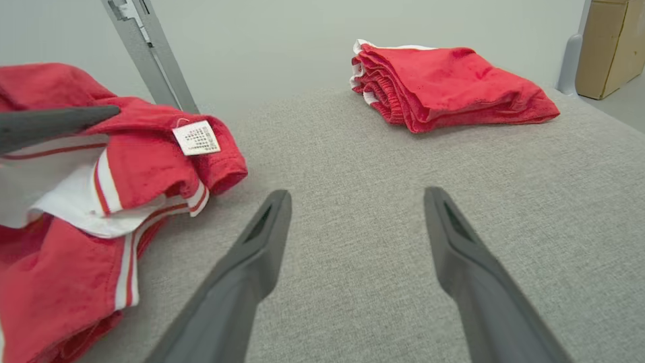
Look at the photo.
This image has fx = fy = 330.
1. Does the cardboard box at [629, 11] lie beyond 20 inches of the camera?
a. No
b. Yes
b
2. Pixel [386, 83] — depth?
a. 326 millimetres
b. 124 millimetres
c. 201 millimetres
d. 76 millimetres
a
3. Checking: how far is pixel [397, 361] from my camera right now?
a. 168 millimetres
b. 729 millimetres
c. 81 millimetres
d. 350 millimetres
a
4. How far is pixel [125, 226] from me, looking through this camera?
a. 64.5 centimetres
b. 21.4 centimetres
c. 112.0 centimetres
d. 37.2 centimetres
b
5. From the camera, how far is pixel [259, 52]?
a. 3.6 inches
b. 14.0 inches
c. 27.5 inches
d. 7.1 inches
c
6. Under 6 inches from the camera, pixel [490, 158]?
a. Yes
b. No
b
